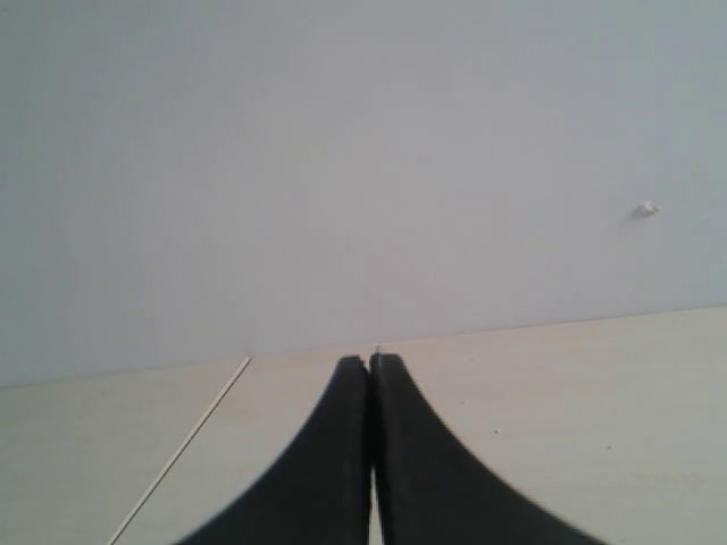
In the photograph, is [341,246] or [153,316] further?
[153,316]

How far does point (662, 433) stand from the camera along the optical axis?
45.7 cm

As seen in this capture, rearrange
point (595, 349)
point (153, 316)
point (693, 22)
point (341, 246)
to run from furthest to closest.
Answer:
point (153, 316) > point (341, 246) > point (595, 349) > point (693, 22)

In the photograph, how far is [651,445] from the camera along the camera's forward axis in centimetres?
44.6

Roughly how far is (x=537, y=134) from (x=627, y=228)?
14.6 centimetres

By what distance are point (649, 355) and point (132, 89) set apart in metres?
0.628

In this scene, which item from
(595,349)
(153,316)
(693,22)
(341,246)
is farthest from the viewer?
(153,316)

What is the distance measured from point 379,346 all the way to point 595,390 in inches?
10.67

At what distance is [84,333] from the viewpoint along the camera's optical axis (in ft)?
2.600

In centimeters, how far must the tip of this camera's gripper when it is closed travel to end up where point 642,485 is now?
38.1

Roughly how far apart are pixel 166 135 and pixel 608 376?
547 mm

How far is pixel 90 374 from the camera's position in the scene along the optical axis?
82.1 centimetres

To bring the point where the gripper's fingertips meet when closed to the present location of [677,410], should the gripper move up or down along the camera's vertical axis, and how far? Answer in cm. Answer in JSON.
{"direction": "down", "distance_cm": 10.6}

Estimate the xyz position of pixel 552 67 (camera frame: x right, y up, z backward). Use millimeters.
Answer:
(192, 181, -567)

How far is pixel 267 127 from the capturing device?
63.7cm

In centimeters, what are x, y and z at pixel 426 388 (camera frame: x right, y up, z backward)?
(7.0, -15.1, -59.9)

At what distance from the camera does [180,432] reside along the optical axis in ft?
2.050

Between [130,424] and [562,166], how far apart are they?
0.578 m

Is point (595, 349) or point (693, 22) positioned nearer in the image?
point (693, 22)

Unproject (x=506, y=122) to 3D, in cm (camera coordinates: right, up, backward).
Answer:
(15.3, 13.3, -59.4)

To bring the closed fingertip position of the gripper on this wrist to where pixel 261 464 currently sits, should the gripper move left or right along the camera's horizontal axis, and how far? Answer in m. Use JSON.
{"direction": "left", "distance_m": 0.096}

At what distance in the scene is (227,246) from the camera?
70.3cm

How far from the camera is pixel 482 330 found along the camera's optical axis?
69.2cm

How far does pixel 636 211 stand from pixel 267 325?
1.519 feet

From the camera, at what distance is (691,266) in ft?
2.036

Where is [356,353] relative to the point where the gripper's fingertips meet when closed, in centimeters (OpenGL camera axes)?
(-0.8, -10.4, -59.3)
